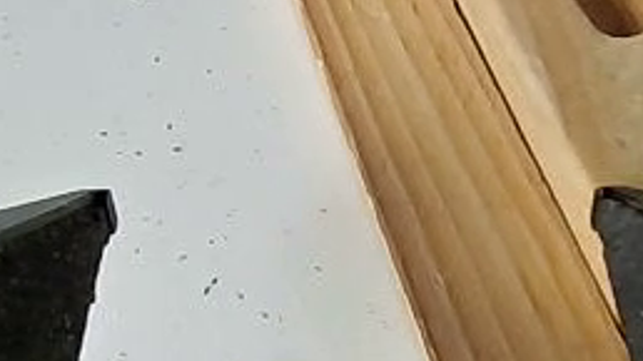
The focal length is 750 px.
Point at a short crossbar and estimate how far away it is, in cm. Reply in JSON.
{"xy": [427, 110], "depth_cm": 12.3}
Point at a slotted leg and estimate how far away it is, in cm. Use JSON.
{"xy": [604, 11], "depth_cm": 12.0}
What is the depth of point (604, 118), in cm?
10.7
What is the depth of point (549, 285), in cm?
10.8
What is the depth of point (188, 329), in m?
0.11
